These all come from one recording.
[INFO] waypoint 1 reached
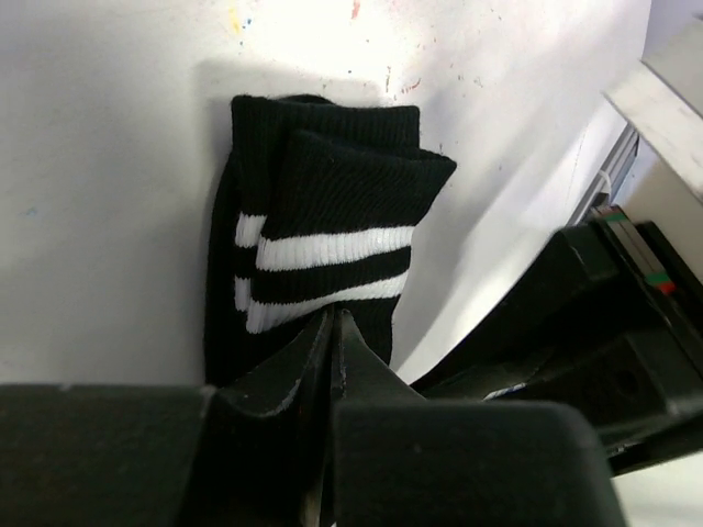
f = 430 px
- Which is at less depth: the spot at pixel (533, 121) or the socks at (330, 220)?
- The socks at (330, 220).
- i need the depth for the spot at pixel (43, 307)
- 3.5 inches.
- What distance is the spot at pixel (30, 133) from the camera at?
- 3.2 inches.
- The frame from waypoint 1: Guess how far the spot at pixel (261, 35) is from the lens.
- 4.4 inches.
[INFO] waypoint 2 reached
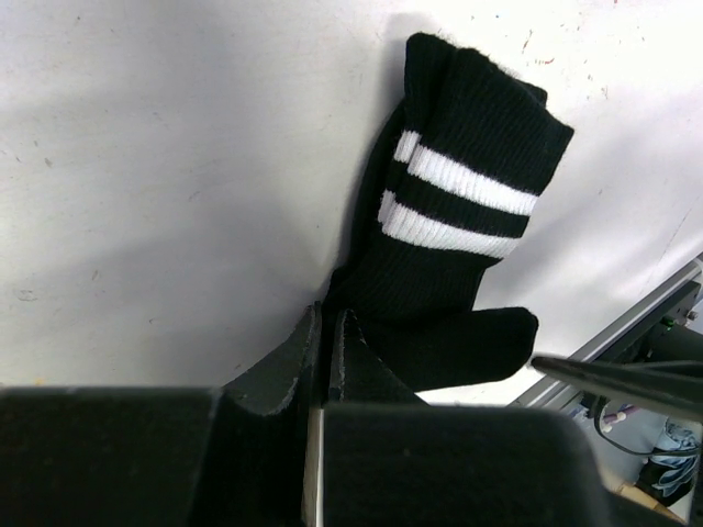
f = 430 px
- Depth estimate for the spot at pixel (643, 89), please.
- 9.2 inches.
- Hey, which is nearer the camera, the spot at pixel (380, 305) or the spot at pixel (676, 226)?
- The spot at pixel (380, 305).
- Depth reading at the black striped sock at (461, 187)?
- 5.4 inches.
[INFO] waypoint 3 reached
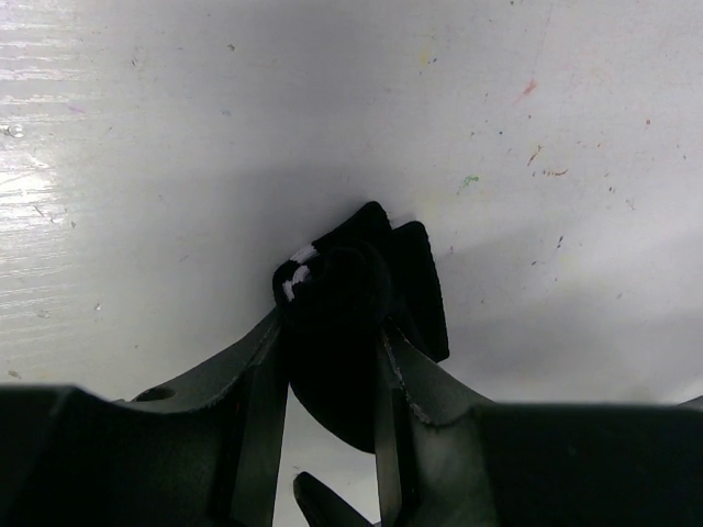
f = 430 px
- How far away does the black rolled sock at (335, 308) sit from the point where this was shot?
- 5.0 inches.
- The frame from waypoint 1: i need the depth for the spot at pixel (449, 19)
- 7.0 inches.
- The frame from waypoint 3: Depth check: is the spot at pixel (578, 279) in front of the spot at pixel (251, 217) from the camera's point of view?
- Nope.
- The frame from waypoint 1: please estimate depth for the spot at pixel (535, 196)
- 12.6 inches.
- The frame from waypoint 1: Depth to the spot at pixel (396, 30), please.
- 6.1 inches.
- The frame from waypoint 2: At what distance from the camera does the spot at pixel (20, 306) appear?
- 3.9 inches.
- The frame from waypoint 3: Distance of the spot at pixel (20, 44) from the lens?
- 3.9 inches.
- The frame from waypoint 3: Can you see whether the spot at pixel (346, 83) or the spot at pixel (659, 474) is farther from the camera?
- The spot at pixel (346, 83).
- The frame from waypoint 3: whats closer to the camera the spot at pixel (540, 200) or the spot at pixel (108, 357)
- The spot at pixel (108, 357).
